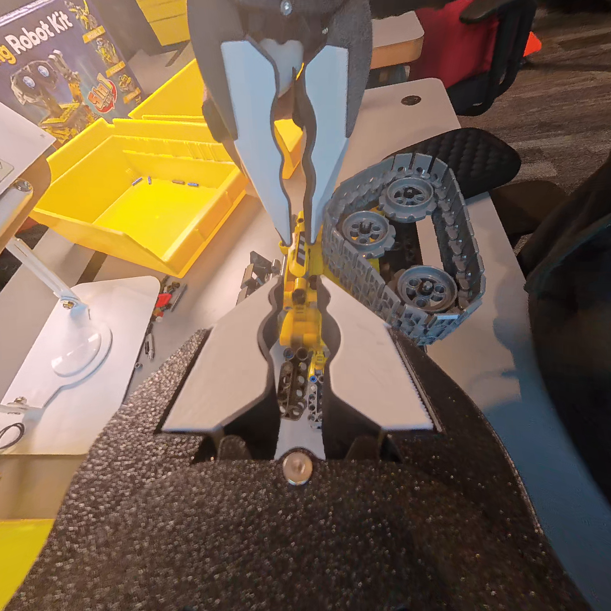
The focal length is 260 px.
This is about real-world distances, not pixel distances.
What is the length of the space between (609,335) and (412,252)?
13.7 cm

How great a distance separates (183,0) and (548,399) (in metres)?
1.107

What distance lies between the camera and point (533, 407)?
0.219 metres

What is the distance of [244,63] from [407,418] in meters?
0.172

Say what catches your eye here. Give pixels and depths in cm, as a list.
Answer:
- kit box [59, 66]: 42.4 cm
- black chair [463, 155]: 36.0 cm
- yellow brick-built model [299, 325]: 15.3 cm
- grey track [354, 264]: 14.9 cm
- grey table [503, 264]: 28.9 cm

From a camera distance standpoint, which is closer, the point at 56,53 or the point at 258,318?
the point at 258,318

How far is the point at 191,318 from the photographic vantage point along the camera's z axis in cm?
33.0

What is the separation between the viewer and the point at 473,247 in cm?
13.8

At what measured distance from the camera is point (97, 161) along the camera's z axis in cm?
45.4

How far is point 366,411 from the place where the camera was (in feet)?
0.220

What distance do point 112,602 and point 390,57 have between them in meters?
0.723

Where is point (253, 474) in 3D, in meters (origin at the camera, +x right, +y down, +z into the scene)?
(-0.010, 0.034, 0.051)

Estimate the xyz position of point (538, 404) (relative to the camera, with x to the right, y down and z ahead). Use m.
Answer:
(0.200, 0.085, 0.219)

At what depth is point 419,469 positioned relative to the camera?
5.5 centimetres

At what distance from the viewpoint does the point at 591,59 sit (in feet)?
5.409

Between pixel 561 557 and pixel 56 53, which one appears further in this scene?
pixel 56 53

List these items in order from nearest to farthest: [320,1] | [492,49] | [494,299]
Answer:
[320,1]
[494,299]
[492,49]

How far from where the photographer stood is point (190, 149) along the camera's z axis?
1.351ft
